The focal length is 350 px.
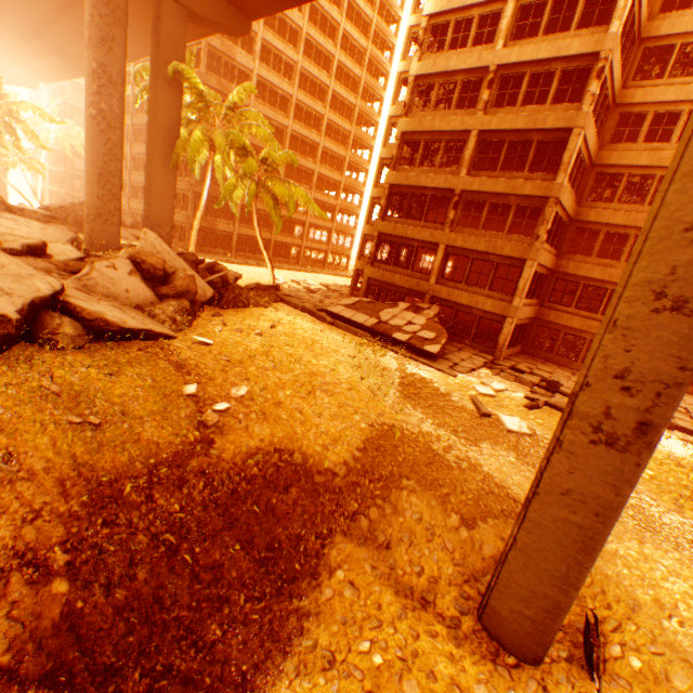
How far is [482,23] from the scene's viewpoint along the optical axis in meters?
19.7

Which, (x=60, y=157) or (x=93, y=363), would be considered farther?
(x=60, y=157)

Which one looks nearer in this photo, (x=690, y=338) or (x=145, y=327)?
(x=690, y=338)

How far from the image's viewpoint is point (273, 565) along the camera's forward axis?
6676mm

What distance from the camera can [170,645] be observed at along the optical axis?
515cm

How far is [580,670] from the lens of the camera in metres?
6.15

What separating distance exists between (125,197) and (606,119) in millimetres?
48577

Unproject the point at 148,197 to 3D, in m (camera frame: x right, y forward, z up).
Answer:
(-11.62, 20.38, 8.75)

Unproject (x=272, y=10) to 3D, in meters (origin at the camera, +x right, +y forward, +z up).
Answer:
(-4.16, 19.42, 18.85)

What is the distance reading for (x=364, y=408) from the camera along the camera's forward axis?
408 inches

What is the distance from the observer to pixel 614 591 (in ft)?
23.7

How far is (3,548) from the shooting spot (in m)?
4.53

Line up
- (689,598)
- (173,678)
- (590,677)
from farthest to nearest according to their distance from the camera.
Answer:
(689,598) → (590,677) → (173,678)

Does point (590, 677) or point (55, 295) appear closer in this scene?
point (590, 677)

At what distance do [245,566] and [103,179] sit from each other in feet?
68.0

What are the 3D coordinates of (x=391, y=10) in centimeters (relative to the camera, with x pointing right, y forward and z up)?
(558, 4303, 4175)

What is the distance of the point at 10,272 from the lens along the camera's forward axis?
6.91 meters

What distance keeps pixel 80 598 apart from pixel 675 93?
2862cm

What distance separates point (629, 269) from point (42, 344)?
1014 centimetres

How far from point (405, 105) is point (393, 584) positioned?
24.3m

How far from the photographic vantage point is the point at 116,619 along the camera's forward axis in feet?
16.0

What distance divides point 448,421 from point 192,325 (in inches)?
352

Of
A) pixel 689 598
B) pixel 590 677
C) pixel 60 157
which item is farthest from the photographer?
pixel 60 157
